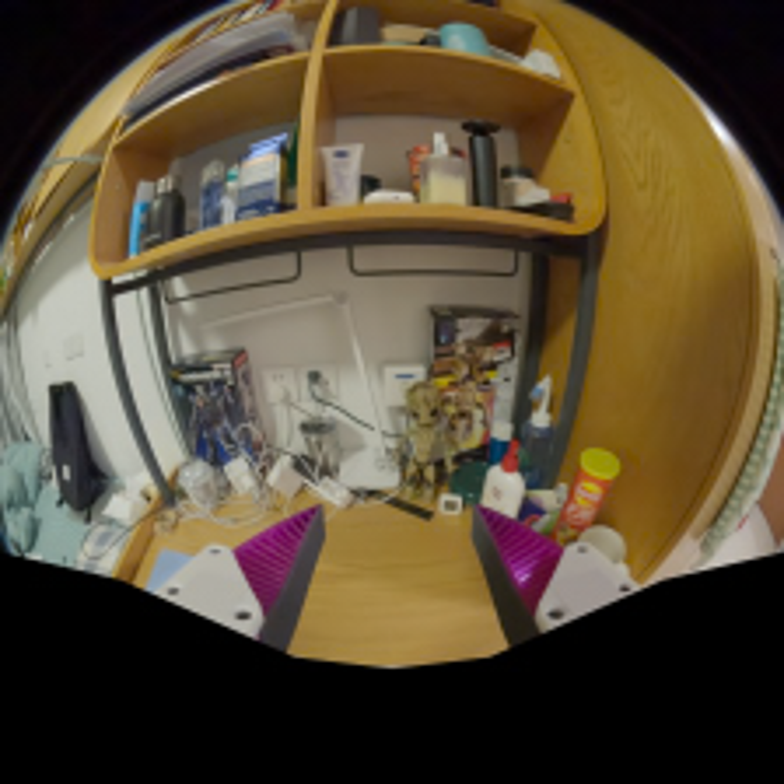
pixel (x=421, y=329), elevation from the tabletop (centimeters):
31.8
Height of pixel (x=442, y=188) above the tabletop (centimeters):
56.7
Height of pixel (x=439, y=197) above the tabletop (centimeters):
55.4
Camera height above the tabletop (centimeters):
47.6
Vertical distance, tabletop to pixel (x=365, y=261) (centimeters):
47.0
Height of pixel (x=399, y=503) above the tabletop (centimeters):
0.0
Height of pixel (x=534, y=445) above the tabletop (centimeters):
12.4
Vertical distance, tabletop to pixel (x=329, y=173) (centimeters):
60.9
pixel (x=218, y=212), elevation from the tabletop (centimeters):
58.3
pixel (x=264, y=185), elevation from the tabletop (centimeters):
59.6
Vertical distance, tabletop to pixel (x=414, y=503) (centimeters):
0.0
